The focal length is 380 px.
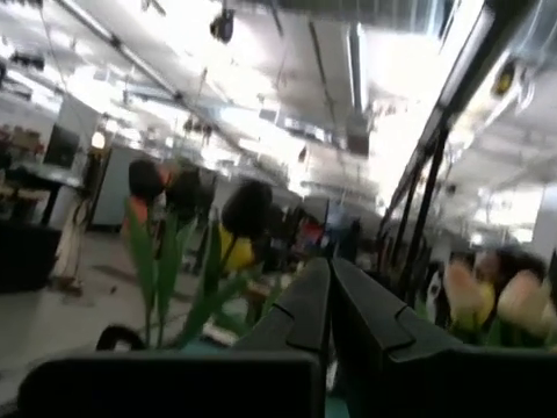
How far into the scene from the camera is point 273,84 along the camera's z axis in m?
4.83

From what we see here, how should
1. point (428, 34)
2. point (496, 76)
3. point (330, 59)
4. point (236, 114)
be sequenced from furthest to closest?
point (236, 114)
point (330, 59)
point (496, 76)
point (428, 34)

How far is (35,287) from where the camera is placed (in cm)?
335.1

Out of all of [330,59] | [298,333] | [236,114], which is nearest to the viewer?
[298,333]

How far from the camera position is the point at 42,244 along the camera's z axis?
333.2 cm

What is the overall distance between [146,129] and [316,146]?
251.5 centimetres

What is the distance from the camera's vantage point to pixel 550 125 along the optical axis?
3.74 metres

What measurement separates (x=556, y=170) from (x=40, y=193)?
5.70 m

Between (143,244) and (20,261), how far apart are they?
346.4 cm

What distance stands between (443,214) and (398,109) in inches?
70.93

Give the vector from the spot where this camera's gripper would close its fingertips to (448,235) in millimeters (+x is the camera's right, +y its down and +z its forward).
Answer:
(2425, 356, 5149)

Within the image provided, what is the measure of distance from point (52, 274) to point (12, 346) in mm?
1429

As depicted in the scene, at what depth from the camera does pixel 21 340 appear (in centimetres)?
244.6

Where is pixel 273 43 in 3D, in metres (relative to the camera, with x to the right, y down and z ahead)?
(-0.051, -1.762, 4.023)

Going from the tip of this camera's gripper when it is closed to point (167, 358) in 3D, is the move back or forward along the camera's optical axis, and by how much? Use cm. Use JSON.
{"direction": "back", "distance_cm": 7.3}

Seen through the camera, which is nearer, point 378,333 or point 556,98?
point 378,333

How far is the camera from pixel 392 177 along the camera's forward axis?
5.33 meters

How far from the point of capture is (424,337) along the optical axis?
0.06 m

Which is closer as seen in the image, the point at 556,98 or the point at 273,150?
the point at 556,98

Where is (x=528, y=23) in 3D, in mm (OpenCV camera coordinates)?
(1445, -1070, 2085)

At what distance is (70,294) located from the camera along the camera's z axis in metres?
3.51

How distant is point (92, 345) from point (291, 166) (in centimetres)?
365.5

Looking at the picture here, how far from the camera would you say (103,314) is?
3.28m

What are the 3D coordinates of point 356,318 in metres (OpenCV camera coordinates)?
(0.015, 0.022, 0.073)

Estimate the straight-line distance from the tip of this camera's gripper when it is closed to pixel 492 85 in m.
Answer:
3.75

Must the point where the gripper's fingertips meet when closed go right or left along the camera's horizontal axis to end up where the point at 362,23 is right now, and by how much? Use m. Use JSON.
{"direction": "right", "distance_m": 0.558}

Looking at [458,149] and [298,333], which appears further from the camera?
[458,149]
